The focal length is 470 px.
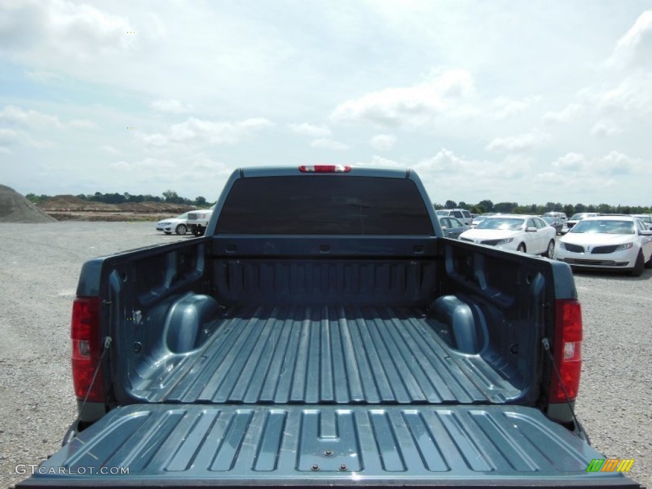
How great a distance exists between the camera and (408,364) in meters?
2.96

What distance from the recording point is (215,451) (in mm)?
1943

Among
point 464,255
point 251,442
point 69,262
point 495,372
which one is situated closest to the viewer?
point 251,442

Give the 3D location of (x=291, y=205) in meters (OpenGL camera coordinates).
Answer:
(-0.32, 0.36, -4.37)

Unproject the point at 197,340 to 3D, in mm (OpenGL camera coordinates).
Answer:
(-882, -663, -3236)

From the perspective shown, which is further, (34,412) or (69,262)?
(69,262)

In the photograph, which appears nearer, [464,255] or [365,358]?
[365,358]

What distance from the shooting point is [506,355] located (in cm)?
280

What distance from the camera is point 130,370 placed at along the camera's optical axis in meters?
2.54

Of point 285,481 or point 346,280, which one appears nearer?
point 285,481

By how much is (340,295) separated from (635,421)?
2851 mm

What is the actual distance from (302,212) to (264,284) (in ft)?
2.46

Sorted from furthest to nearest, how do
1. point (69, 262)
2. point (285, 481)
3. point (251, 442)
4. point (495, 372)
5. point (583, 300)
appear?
point (69, 262) → point (583, 300) → point (495, 372) → point (251, 442) → point (285, 481)

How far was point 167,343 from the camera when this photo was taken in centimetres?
310

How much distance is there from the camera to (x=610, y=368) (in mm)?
5609

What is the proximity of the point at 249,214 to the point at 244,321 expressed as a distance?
1.07 metres

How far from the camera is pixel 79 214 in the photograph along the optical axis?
56.4m

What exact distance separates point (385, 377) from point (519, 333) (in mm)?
798

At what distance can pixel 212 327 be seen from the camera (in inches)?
143

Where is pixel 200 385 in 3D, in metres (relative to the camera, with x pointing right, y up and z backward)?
(-0.69, -0.78, -2.62)

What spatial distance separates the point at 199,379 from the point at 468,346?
5.72ft

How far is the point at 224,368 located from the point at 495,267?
186 cm

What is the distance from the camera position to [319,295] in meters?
4.29
